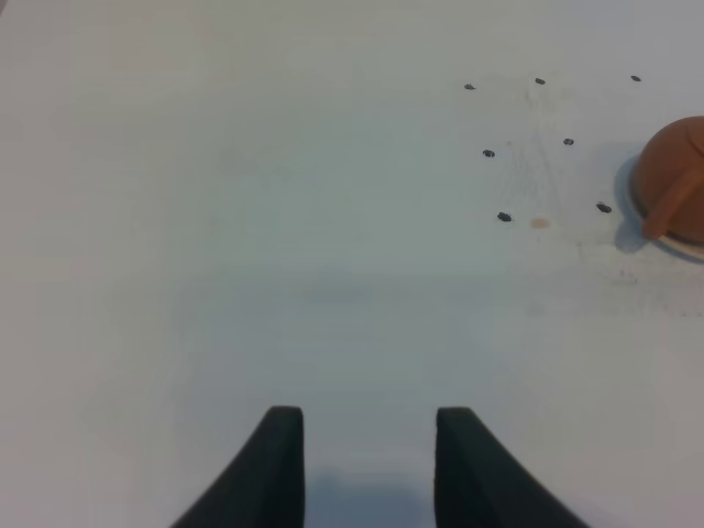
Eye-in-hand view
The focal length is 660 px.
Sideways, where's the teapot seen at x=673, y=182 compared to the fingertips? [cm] right by 19.7
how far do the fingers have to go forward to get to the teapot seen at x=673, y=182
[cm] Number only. 30.6
